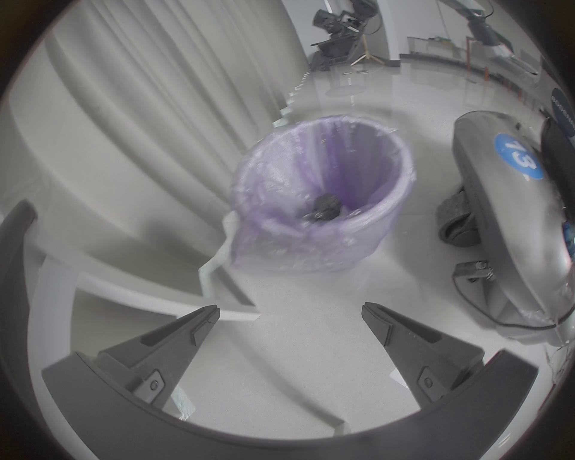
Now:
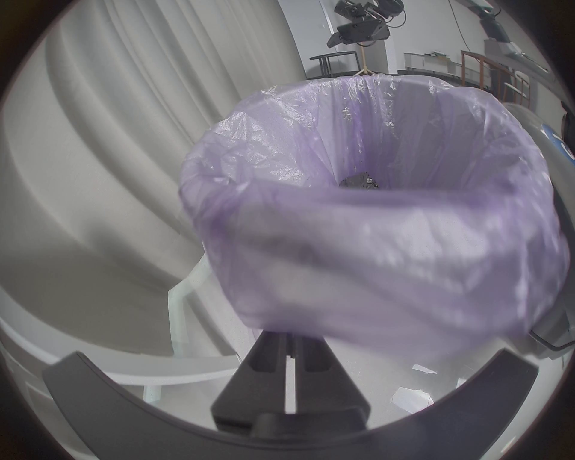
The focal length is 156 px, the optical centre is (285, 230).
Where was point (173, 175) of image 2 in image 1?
[200, 180]
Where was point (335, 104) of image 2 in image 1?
[316, 138]
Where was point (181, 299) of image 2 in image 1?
[209, 273]
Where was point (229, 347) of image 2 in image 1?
[248, 300]
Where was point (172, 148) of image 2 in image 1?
[198, 160]
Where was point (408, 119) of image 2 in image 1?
[361, 149]
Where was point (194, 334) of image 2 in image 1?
[222, 298]
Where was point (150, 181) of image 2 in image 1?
[183, 185]
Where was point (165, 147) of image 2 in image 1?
[193, 159]
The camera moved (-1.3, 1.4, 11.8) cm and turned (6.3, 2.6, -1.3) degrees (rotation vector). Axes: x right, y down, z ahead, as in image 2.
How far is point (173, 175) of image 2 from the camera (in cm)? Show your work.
Same point in image 1: (200, 180)
Lens distortion: too large to triangulate
Depth by eye ≈ 28.7 cm
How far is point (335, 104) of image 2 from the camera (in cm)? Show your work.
Same point in image 1: (316, 138)
Lens distortion: too large to triangulate
Depth by eye ≈ 15.3 cm
